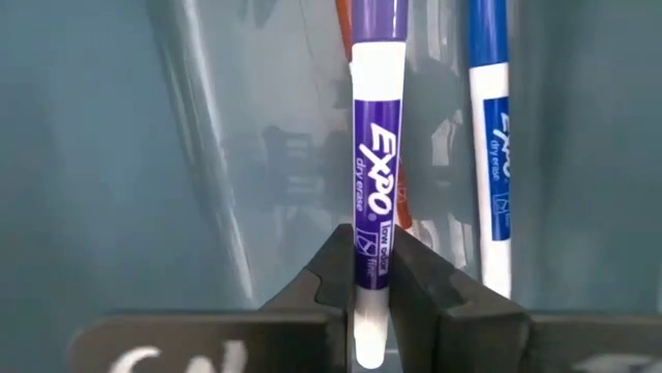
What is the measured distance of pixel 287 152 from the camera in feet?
0.41

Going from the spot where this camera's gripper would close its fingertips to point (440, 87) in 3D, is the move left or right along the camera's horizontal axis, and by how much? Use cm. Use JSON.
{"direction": "right", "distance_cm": 2.6}

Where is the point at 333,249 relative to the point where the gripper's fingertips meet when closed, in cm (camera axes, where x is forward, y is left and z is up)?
(-2.7, 0.9, 0.3)

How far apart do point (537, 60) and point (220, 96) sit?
0.353 feet

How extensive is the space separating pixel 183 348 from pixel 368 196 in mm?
50

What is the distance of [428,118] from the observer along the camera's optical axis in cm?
11.4

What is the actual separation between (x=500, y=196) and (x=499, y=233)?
0.042ft

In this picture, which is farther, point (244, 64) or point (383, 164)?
point (244, 64)

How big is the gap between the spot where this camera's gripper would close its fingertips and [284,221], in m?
0.03

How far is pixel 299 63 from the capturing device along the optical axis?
0.384 ft

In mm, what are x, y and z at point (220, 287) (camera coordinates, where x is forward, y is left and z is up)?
(135, 43, -41)

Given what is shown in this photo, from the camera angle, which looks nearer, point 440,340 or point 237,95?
point 440,340

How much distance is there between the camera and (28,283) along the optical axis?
142 mm

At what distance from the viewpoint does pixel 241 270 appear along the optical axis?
135mm

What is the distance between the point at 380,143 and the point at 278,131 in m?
0.06

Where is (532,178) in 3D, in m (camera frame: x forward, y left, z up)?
(0.116, -0.071, 0.002)

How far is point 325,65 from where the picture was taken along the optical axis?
0.12m

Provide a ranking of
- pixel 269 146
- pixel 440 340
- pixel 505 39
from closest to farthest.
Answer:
1. pixel 440 340
2. pixel 505 39
3. pixel 269 146

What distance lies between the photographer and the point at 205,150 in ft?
0.41

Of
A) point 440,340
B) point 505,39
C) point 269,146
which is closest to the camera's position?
point 440,340

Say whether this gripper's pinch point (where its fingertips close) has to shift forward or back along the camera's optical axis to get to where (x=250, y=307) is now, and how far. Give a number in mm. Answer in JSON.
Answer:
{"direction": "forward", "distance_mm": 29}

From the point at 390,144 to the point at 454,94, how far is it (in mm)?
53

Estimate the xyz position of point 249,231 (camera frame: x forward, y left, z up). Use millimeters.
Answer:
(133, 31, -19)

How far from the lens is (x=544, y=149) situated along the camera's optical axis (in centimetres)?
11.4

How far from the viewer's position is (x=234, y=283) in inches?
5.34

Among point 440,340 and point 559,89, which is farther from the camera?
point 559,89

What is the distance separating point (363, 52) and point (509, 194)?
0.08 metres
